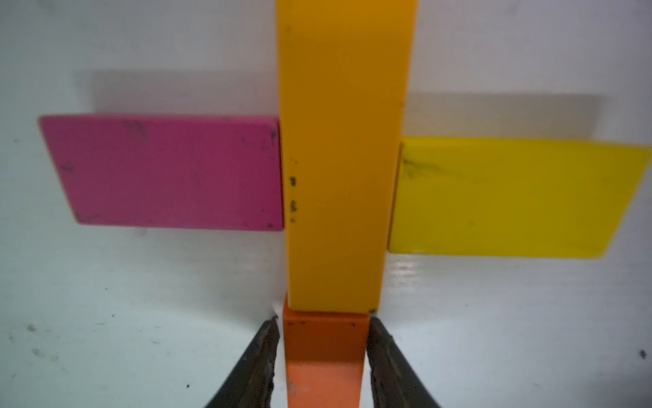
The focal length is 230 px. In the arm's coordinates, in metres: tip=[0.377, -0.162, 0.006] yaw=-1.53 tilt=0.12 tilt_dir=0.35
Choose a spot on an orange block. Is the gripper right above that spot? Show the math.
Orange block: at (325, 356)
Where the gripper would land: (322, 330)
Error right in the image ≈ 0.001 m
Error up in the image ≈ 0.005 m, after correcting for the viewing angle (in raw pixels, the point is below the landing spot)
Image right, in the arm's axes = (cos(yaw), sin(yaw)) = (cos(-1.53), sin(-1.53)) = (0.041, -0.999)
Image up, in the arm's axes = (-sin(yaw), cos(yaw)) = (0.999, 0.041)
Move = error right × image right + error up × image up = 0.001 × (0.041, -0.999) + 0.005 × (0.999, 0.041) = (0.005, -0.001) m
Goal = tip + move = (0.377, -0.162) + (0.005, -0.001) = (0.382, -0.163) m
Length of the move = √(0.005² + (-0.001)²) = 0.005 m
Lined up (within 0.02 m)? 0.005 < 0.02, so yes
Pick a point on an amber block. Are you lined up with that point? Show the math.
Amber block: at (342, 158)
Where the gripper would land: (322, 330)
Error right in the image ≈ 0.005 m
Error up in the image ≈ 0.070 m
Image right, in the arm's axes = (cos(yaw), sin(yaw)) = (cos(-1.53), sin(-1.53)) = (0.041, -0.999)
Image up, in the arm's axes = (-sin(yaw), cos(yaw)) = (0.999, 0.041)
Move = error right × image right + error up × image up = 0.005 × (0.041, -0.999) + 0.070 × (0.999, 0.041) = (0.070, -0.002) m
Goal = tip + move = (0.377, -0.162) + (0.070, -0.002) = (0.447, -0.164) m
Length of the move = √(0.070² + (-0.002)²) = 0.070 m
Lined up (within 0.02 m)? 0.070 ≥ 0.02, so no
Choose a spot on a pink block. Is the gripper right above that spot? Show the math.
Pink block: at (168, 172)
Where the gripper would land: (322, 330)
Error right in the image ≈ -0.040 m
Error up in the image ≈ 0.066 m
Image right, in the arm's axes = (cos(yaw), sin(yaw)) = (cos(-1.53), sin(-1.53)) = (0.041, -0.999)
Image up, in the arm's axes = (-sin(yaw), cos(yaw)) = (0.999, 0.041)
Move = error right × image right + error up × image up = -0.040 × (0.041, -0.999) + 0.066 × (0.999, 0.041) = (0.064, 0.043) m
Goal = tip + move = (0.377, -0.162) + (0.064, 0.043) = (0.441, -0.119) m
Length of the move = √(0.064² + 0.043²) = 0.077 m
Lined up (within 0.02 m)? 0.077 ≥ 0.02, so no
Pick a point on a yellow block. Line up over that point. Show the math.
Yellow block: at (511, 201)
Where the gripper would land: (322, 330)
Error right in the image ≈ 0.049 m
Error up in the image ≈ 0.059 m
Image right, in the arm's axes = (cos(yaw), sin(yaw)) = (cos(-1.53), sin(-1.53)) = (0.041, -0.999)
Image up, in the arm's axes = (-sin(yaw), cos(yaw)) = (0.999, 0.041)
Move = error right × image right + error up × image up = 0.049 × (0.041, -0.999) + 0.059 × (0.999, 0.041) = (0.061, -0.047) m
Goal = tip + move = (0.377, -0.162) + (0.061, -0.047) = (0.438, -0.209) m
Length of the move = √(0.061² + (-0.047)²) = 0.077 m
Lined up already (within 0.02 m)? 0.077 ≥ 0.02, so no
